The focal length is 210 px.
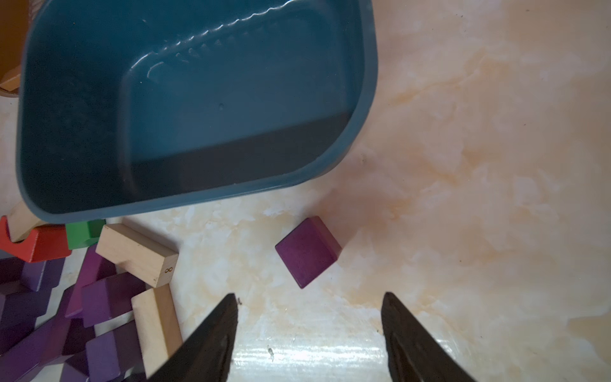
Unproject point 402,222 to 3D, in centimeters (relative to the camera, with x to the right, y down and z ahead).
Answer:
(6.5, 2.5, 14.5)

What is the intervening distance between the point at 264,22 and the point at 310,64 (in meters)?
0.057

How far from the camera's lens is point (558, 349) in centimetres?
11.9

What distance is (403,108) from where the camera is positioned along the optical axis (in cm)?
15.2

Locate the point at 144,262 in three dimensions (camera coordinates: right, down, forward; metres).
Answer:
(-0.134, 0.061, 0.176)

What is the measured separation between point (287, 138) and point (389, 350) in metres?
0.135

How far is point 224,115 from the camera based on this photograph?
18.5 centimetres

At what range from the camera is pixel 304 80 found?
0.554ft

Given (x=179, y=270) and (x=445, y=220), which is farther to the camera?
(x=179, y=270)

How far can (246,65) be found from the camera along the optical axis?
18.3cm

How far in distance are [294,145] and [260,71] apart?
68mm

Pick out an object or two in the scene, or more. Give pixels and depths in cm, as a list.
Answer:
- bin (198,199): 10.8 cm

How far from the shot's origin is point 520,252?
12.7 cm

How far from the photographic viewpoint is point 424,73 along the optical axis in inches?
5.93

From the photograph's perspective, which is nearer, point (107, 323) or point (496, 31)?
point (496, 31)

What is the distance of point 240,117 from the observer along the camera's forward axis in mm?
181

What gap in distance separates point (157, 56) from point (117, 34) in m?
0.030

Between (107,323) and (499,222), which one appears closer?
(499,222)
